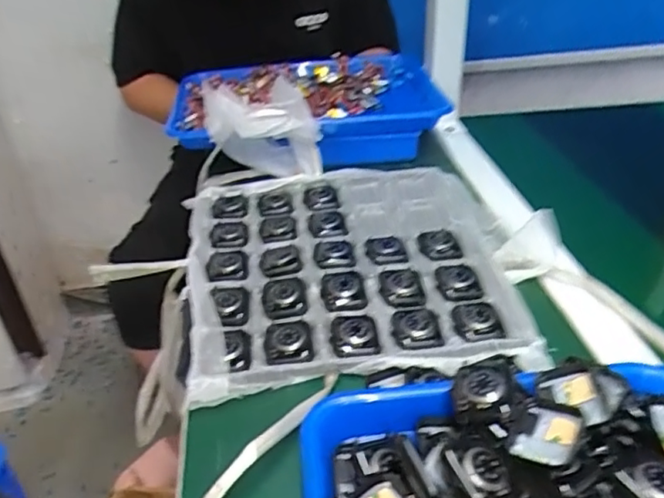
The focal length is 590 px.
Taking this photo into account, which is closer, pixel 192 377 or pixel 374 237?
pixel 192 377

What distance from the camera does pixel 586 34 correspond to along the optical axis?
1.466m

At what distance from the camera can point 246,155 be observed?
0.676 metres

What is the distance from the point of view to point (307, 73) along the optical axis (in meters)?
0.846

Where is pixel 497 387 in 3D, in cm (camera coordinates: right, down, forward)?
(10.0, 8.4, 35.7)

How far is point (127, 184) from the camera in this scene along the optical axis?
1.393 m

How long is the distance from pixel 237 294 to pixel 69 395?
44.05 inches

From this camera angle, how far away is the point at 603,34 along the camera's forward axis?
148.6cm

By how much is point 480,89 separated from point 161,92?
0.764 metres

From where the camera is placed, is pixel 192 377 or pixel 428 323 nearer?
pixel 192 377

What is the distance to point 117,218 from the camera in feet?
4.705

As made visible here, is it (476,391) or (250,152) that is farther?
(250,152)

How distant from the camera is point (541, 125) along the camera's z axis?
2.881 ft

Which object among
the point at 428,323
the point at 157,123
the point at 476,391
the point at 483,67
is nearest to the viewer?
the point at 476,391

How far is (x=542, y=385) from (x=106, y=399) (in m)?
1.279

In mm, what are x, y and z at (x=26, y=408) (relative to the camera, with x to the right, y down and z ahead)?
(-706, 368, 1356)

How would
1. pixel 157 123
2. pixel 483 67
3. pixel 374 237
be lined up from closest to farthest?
1. pixel 374 237
2. pixel 157 123
3. pixel 483 67

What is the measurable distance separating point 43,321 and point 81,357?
143 millimetres

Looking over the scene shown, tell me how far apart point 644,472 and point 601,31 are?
1.433 meters

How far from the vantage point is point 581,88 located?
1533 mm

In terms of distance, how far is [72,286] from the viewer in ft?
5.099

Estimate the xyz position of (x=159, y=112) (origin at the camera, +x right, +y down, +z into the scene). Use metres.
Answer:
(-0.340, -0.270, 1.156)

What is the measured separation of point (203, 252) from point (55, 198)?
115.4 cm
